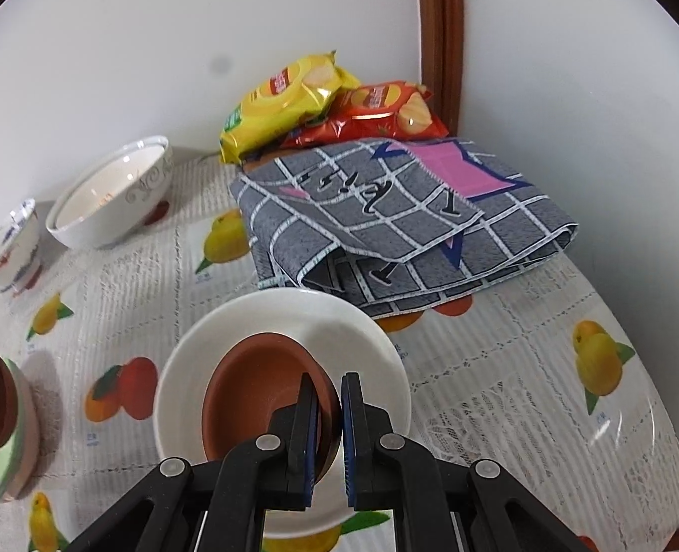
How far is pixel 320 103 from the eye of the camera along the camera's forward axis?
0.987ft

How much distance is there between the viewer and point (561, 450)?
139mm

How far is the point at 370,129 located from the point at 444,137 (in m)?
0.084

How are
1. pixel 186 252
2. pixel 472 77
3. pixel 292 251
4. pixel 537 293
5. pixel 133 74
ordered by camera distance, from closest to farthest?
pixel 292 251 < pixel 537 293 < pixel 186 252 < pixel 133 74 < pixel 472 77

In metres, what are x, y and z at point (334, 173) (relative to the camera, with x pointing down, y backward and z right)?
(-0.091, -0.264, -0.004)

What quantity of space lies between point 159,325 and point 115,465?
122mm

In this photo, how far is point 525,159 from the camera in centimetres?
38.0

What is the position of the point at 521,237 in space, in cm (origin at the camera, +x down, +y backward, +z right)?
(-3.3, -21.2, 14.3)

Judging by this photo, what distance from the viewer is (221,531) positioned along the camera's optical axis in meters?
0.037

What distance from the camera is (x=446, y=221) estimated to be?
0.232m

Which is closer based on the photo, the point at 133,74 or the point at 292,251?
the point at 292,251

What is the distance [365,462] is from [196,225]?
11.59 inches

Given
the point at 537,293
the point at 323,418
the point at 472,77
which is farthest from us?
the point at 472,77

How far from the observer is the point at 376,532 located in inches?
4.92

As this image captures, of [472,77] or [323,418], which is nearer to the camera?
[323,418]

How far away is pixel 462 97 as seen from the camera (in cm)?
44.9

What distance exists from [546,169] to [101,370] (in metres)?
0.568

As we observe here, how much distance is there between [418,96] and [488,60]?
19.2 cm

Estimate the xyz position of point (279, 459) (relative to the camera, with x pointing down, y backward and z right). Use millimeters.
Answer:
(44, -65, -15)

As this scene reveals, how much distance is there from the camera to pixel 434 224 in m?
0.232

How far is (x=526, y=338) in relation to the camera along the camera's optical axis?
0.638 feet

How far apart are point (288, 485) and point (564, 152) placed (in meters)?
0.452
